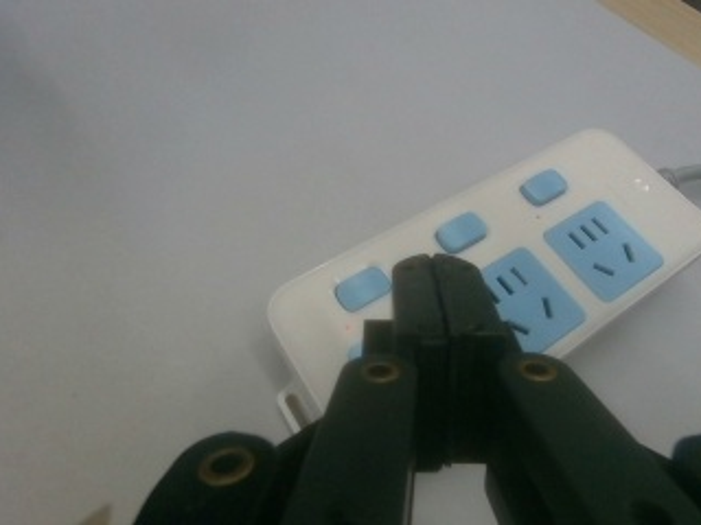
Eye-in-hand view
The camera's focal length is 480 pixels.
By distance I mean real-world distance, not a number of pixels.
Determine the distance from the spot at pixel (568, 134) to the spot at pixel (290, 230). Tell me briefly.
It comes to 6.1 inches.
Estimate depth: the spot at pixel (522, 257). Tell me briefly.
6.6 inches or so.
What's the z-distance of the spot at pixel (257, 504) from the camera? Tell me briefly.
The camera is 2.1 inches from the spot at pixel (257, 504).
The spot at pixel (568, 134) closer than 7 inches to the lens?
No
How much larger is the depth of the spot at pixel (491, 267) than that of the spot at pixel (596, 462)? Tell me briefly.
The spot at pixel (491, 267) is 4.5 inches farther back.
